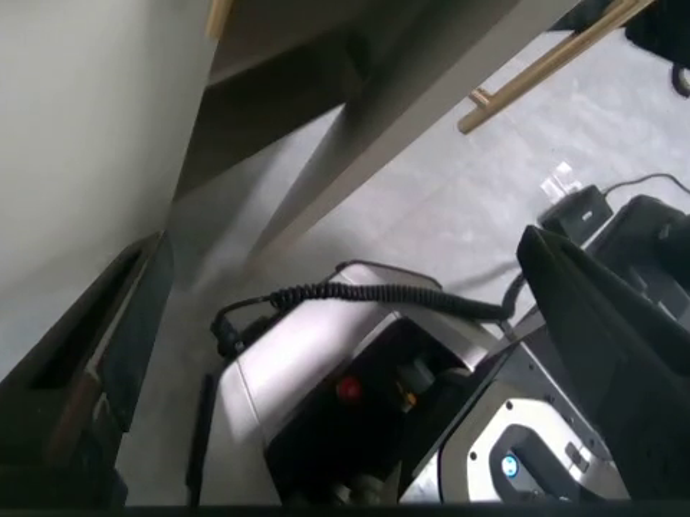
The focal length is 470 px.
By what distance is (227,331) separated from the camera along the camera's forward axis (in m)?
0.535

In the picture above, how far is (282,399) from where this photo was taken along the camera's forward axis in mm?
519

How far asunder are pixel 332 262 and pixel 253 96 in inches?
12.77

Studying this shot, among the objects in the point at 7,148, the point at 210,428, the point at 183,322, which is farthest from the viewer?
the point at 183,322

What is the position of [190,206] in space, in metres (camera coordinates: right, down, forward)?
(-0.260, -0.089, 0.768)

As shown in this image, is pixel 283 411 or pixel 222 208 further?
pixel 222 208

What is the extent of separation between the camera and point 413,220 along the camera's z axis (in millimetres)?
980

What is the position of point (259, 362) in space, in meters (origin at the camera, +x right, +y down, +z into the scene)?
(-0.095, 0.116, 0.509)

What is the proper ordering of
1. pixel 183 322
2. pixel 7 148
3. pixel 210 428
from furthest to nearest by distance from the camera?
pixel 183 322 > pixel 210 428 > pixel 7 148

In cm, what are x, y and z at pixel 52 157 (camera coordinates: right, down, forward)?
(-18.4, -6.4, 28.0)

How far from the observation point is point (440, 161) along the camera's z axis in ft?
3.406

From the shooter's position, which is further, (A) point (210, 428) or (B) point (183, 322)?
(B) point (183, 322)

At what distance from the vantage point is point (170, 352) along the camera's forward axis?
713mm

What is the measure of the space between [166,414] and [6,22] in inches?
24.89

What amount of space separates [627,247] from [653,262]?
1.29 inches

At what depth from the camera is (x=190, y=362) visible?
722 millimetres

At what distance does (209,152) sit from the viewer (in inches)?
27.75

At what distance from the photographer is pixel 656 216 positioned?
55.8 cm

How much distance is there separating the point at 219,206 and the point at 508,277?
667 mm

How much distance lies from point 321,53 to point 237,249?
1.194 feet

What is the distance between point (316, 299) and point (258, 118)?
35.4cm

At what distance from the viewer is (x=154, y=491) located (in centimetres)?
65.4
